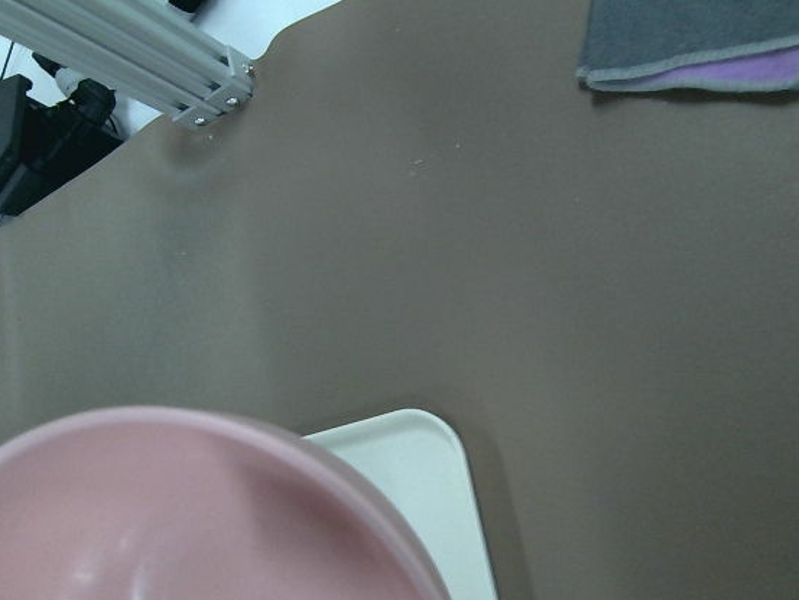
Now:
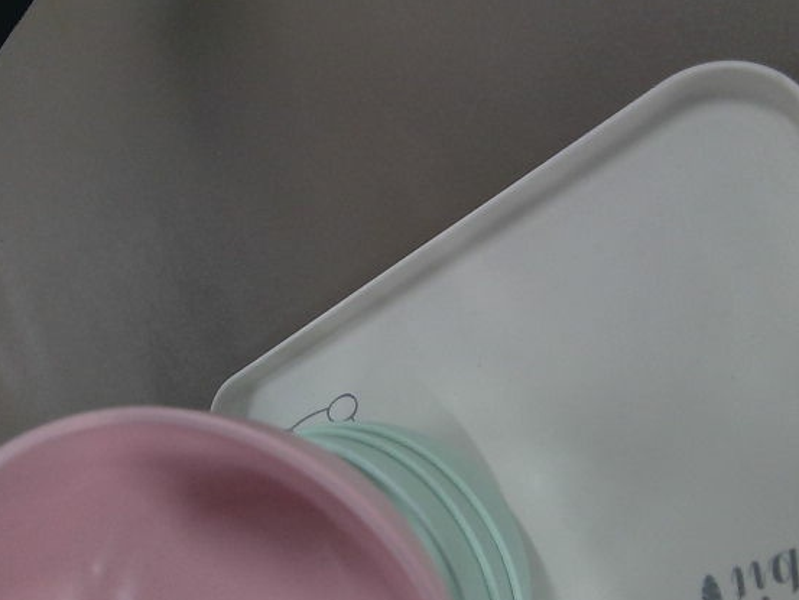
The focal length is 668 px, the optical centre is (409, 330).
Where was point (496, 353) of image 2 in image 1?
hidden
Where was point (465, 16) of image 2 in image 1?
[324, 324]
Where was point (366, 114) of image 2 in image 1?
[258, 355]
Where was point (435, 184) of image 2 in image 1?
[282, 415]
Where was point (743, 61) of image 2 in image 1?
[444, 420]
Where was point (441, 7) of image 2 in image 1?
[313, 312]
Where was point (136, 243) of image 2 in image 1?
[108, 370]
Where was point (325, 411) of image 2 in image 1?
hidden
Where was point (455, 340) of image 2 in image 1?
hidden
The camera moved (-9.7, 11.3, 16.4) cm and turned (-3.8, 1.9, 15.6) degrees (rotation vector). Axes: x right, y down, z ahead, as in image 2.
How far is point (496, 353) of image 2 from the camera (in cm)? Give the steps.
Match in image 1: hidden, so can't triangulate
Depth ≈ 27.9 cm
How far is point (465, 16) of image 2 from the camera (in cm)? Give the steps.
Match in image 1: (324, 324)
Lens distortion: small
Without the rotation = (324, 324) rotated by (3.8, -1.9, -15.6) degrees = (297, 306)
Shift in y = 306 - 16 = 290 px
Pixels from centre = 306 - 330 = -24 px
Depth = (focal length × move down - pixels from centre × move ahead) / shift = (668 × 11.3 - (-24) × 16.4) / 290 = (7548.4 - (-393.6)) / 290 = 7942 / 290 = 27.4 cm
